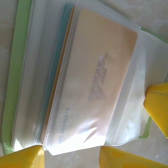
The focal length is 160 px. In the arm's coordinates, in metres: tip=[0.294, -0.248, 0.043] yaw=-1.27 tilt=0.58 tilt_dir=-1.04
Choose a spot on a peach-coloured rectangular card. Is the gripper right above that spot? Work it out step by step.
Peach-coloured rectangular card: at (100, 73)
Going straight down, the gripper lands at: (59, 141)
Gap right in the image ≈ 0.030 m
Gap up in the image ≈ 0.041 m
Image right, in the arm's axes = (cos(yaw), sin(yaw)) = (cos(-1.27), sin(-1.27)) = (0.296, -0.955)
Image up, in the arm's axes = (-sin(yaw), cos(yaw)) = (0.955, 0.296)
Move = gap right × image right + gap up × image up = 0.030 × (0.296, -0.955) + 0.041 × (0.955, 0.296) = (0.048, -0.017) m
Goal = tip + move = (0.294, -0.248) + (0.048, -0.017) = (0.342, -0.265) m
Distance to move = √(0.048² + (-0.017)²) = 0.051 m
Lined up (within 0.02 m)? 0.051 ≥ 0.02, so no
